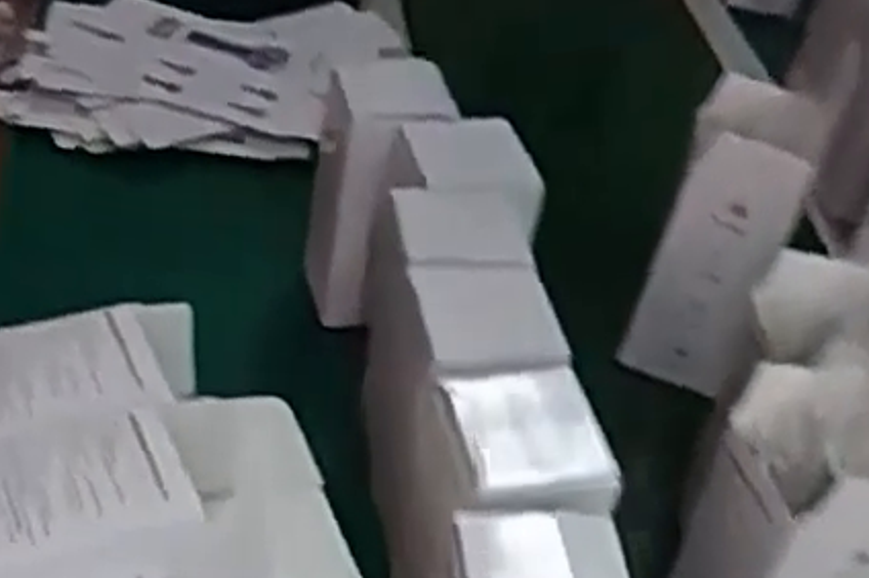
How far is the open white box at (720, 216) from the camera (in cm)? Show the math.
Edge pixels: (775, 85), (675, 385)
True span ≈ 20.8 cm
Span in pixels = √((775 − 675)² + (385 − 85)²) = 316 px
Focal length ≈ 1330 px
Depth = focal length × true span ÷ span in pixels = 1330 × 20.8 ÷ 316 = 87.5 cm
